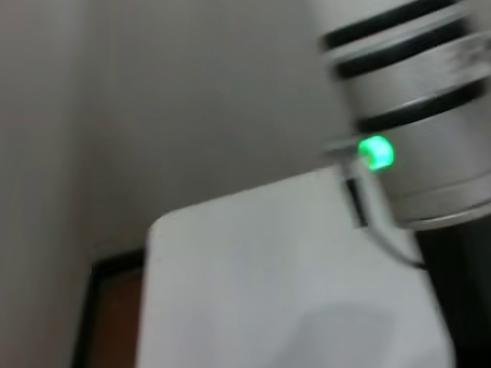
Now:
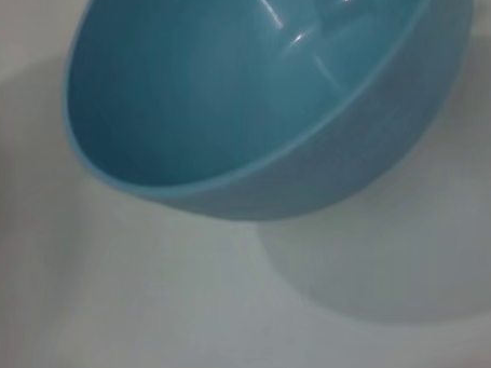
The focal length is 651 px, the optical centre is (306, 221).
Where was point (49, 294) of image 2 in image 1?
out of view
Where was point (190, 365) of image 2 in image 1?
out of view
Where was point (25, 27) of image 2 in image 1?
[231, 284]
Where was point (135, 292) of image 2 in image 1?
out of view
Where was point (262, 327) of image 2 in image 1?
out of view
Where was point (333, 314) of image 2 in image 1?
out of view
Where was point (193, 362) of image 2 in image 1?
out of view
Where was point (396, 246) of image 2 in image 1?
out of view
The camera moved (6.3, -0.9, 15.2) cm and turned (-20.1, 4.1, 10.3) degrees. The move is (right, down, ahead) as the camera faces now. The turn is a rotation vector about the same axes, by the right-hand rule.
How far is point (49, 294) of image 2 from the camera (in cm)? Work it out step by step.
Match in image 1: out of view, so can't triangulate
Estimated depth ≈ 30.0 cm
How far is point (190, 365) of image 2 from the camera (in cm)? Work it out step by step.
Match in image 1: out of view, so can't triangulate
Estimated depth ≈ 25.6 cm
